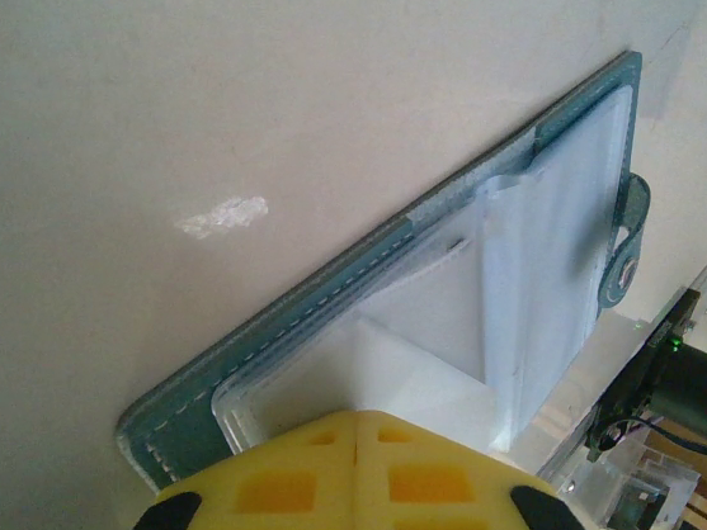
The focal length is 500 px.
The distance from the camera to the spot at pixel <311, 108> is 6.7 centimeters.
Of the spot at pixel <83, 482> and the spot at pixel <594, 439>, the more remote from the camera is the spot at pixel <594, 439>.
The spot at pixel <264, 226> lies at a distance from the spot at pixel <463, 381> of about 8.1 centimeters.
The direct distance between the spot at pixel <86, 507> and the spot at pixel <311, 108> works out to 6.2 centimeters.
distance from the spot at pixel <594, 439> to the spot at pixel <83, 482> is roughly 38.6 centimeters
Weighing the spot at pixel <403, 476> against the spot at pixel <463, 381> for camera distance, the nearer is the spot at pixel <403, 476>.
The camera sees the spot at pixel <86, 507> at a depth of 6.7 centimeters.
